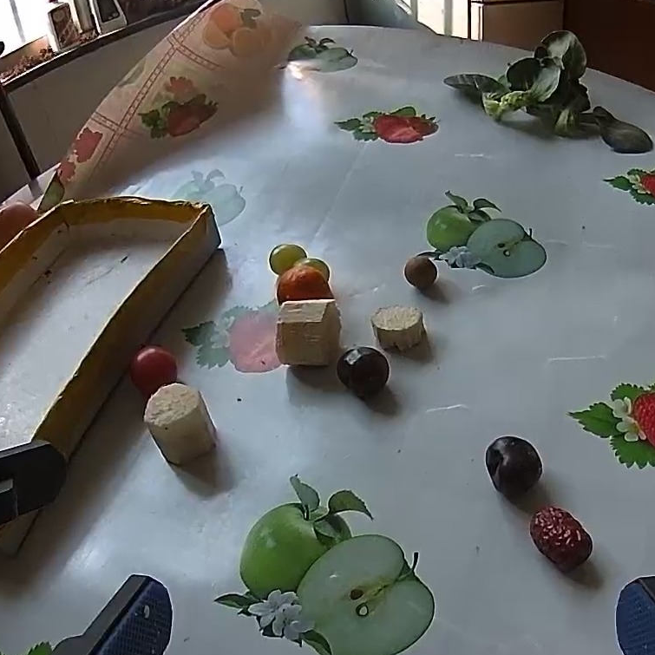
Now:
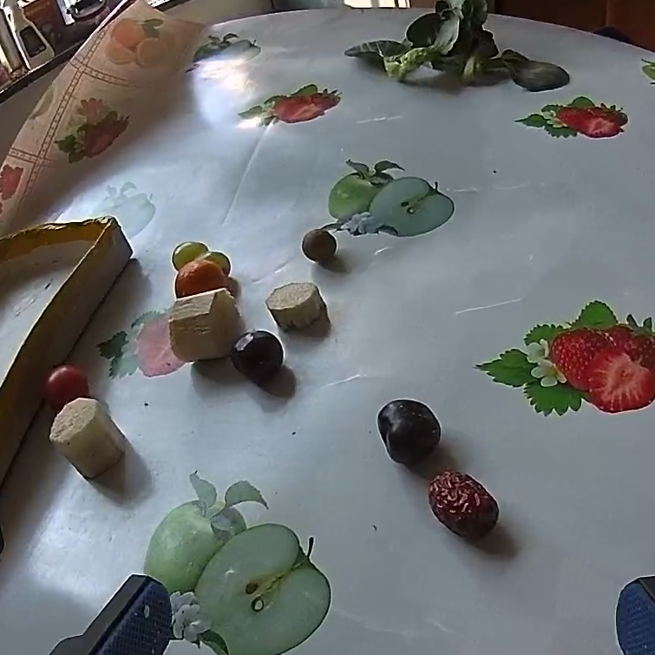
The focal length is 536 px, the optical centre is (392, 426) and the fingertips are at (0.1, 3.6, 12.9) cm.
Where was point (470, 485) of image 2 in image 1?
[571, 522]
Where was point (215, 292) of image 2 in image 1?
[326, 302]
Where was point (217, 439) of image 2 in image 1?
[318, 445]
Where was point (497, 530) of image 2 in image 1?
[587, 563]
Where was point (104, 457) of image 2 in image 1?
[197, 446]
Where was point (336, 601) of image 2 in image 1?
[439, 613]
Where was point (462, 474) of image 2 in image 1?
[563, 511]
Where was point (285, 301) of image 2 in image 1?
[392, 322]
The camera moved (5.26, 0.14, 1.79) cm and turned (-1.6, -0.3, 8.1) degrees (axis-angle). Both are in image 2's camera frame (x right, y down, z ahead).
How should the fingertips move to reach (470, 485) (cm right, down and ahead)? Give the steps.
Same point in image 1: (571, 522)
Lens distortion: too large to triangulate
Depth by eye ≈ 19.8 cm
Right of the camera = (x − centre x) × depth ÷ focal length = (470 − 392) × 19.8 ÷ 536 = 2.9 cm
Down from the camera = (y − centre y) × depth ÷ focal length = (485 − 426) × 19.8 ÷ 536 = 2.2 cm
Offset = (right, down, depth) − fingertips = (2.9, 2.2, 19.8) − (0.1, 3.6, 12.9) = (2.8, -1.4, 6.9) cm
Between the fingers? no
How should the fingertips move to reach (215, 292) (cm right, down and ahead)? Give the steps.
Same point in image 1: (326, 302)
Lens distortion: too large to triangulate
Depth by eye ≈ 27.9 cm
Right of the camera ≈ -9.8 cm
Down from the camera ≈ -7.4 cm
Offset = (right, down, depth) − fingertips = (-9.8, -7.4, 27.9) − (0.1, 3.6, 12.9) = (-9.9, -11.0, 15.0) cm
Between the fingers? no
